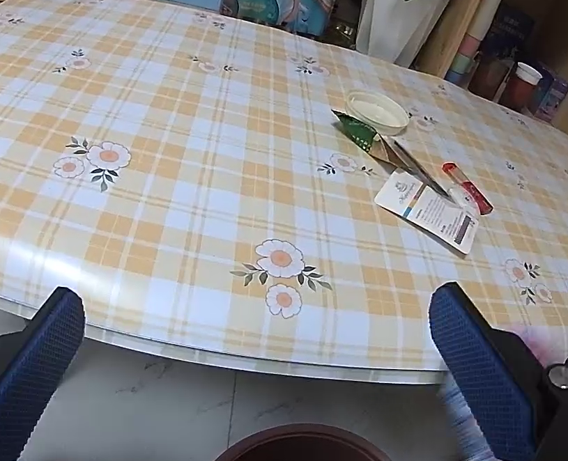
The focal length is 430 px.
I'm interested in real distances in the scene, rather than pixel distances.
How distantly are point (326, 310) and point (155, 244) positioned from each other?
132 millimetres

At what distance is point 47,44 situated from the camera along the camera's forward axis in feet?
1.444

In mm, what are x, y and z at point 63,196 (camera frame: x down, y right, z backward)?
(-22, -170, -299)

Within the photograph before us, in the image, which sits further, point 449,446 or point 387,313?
point 449,446

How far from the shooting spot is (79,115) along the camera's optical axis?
36.9 centimetres

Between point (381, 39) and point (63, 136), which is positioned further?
point (381, 39)

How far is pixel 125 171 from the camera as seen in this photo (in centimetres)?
34.0

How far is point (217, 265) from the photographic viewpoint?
0.306 metres

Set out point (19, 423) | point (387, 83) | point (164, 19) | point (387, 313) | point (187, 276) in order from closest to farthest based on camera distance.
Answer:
point (19, 423)
point (187, 276)
point (387, 313)
point (164, 19)
point (387, 83)

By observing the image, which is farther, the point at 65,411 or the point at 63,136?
the point at 65,411

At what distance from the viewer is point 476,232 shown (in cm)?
43.6

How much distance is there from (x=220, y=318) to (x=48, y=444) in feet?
1.704

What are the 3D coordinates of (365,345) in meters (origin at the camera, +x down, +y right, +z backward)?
(0.086, 0.060, -0.305)

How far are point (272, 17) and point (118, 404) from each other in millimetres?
727

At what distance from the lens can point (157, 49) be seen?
50.9 cm

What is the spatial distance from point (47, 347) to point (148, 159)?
0.294 meters

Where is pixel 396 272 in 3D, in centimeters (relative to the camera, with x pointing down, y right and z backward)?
(3.8, 9.6, -35.8)

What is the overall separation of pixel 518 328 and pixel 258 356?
0.243 m

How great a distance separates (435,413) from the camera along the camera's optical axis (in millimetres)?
818

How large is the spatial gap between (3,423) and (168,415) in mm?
684

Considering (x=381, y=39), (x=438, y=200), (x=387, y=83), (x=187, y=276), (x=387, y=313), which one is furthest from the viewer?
(x=381, y=39)

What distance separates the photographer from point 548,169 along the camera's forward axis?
2.091ft

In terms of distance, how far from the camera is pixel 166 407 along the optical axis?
0.679 meters
